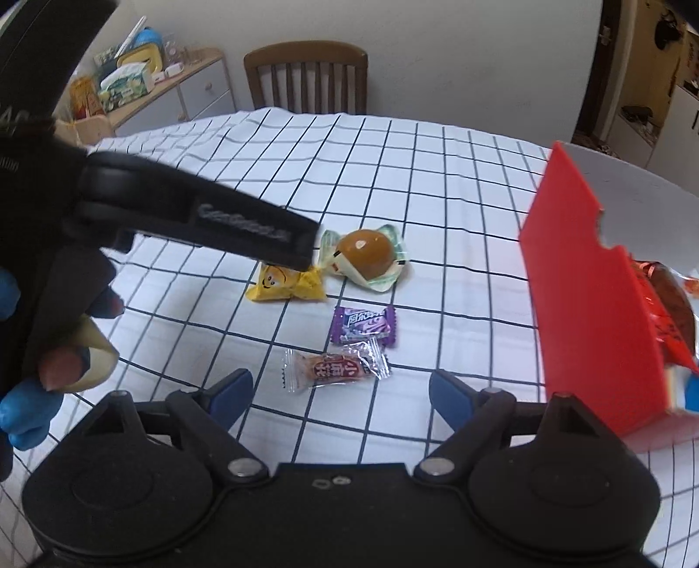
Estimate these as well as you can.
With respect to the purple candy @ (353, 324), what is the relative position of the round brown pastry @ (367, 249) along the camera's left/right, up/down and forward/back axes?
0.4in to the right, 2.0in up, 0.5in forward.

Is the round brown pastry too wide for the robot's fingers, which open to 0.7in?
Yes.

